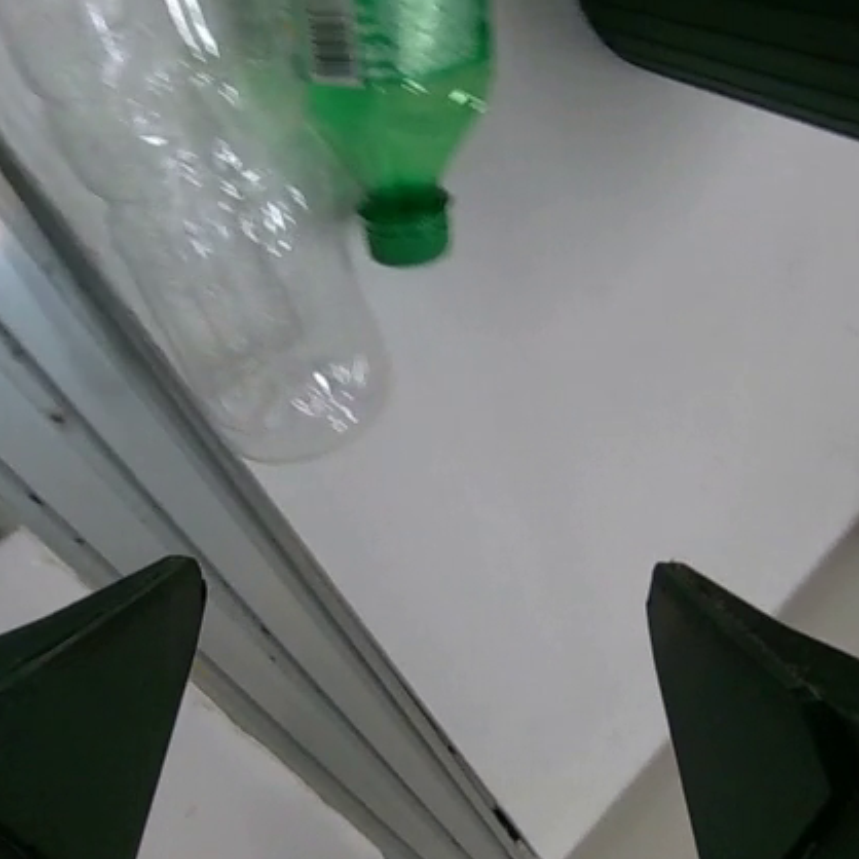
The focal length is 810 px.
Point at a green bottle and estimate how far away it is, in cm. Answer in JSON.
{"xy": [397, 66], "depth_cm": 21.6}
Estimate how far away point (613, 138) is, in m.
0.370
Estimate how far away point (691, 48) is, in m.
0.294
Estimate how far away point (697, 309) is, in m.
0.493
